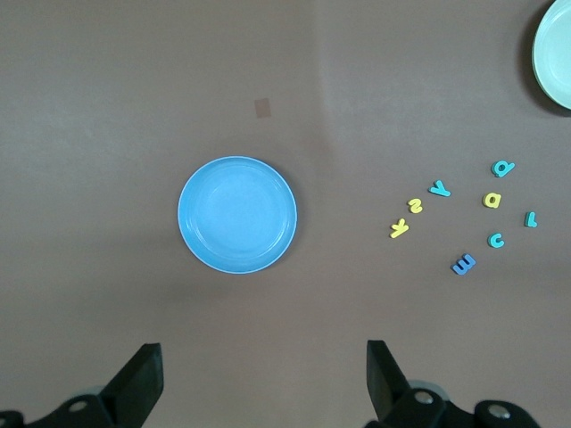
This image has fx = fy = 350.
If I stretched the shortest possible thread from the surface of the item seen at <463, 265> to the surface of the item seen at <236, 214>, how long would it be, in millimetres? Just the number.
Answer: 286
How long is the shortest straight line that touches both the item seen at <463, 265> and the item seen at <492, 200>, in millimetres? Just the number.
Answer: 87
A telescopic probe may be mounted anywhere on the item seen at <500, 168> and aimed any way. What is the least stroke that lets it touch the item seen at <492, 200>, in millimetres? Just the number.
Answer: 27
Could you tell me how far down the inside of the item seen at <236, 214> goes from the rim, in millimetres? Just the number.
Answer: 17
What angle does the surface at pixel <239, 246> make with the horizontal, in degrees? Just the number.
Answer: 4
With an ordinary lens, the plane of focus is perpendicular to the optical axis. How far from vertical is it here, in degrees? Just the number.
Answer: 82
